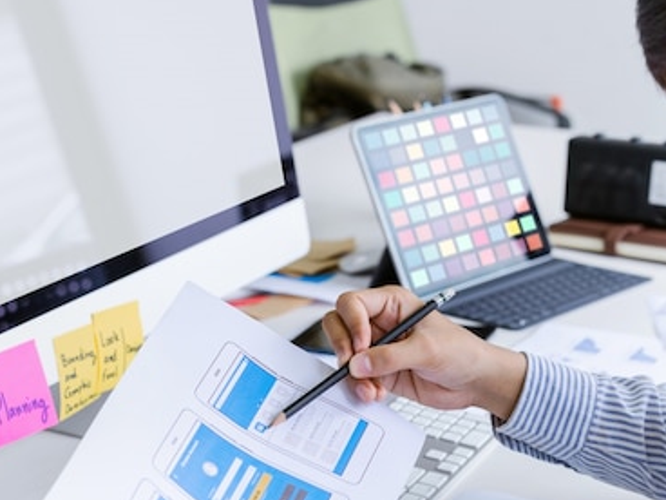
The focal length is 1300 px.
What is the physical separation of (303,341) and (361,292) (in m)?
0.31

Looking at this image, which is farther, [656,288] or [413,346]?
[656,288]

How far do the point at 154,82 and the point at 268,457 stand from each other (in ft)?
1.53

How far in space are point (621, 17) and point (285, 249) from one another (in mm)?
2455

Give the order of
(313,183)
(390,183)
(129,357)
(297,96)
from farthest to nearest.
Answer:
(297,96), (313,183), (390,183), (129,357)

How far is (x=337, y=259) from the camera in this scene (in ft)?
5.37

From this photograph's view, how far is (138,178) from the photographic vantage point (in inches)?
48.5

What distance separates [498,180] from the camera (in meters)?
1.57

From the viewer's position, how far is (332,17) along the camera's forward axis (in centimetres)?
334

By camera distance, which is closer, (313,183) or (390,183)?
(390,183)

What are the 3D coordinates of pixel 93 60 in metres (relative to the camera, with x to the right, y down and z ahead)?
(-0.22, -0.17, 1.20)

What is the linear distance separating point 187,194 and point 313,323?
0.25 metres

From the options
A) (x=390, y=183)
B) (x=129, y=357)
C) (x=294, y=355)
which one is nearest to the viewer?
(x=294, y=355)

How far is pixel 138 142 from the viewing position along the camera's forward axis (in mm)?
1236

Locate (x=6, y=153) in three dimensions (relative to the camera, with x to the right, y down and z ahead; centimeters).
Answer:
(-28, -8, 113)

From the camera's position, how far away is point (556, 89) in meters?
3.81

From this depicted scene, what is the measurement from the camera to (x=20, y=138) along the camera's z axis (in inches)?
44.9

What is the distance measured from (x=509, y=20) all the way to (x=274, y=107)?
8.41 feet

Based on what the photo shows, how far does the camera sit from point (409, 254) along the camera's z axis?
1466 millimetres

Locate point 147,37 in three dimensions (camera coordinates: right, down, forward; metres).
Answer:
(-0.17, -0.20, 1.25)

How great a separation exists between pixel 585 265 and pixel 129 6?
2.19ft

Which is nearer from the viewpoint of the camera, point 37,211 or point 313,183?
point 37,211

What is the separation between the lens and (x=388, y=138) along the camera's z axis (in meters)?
1.51
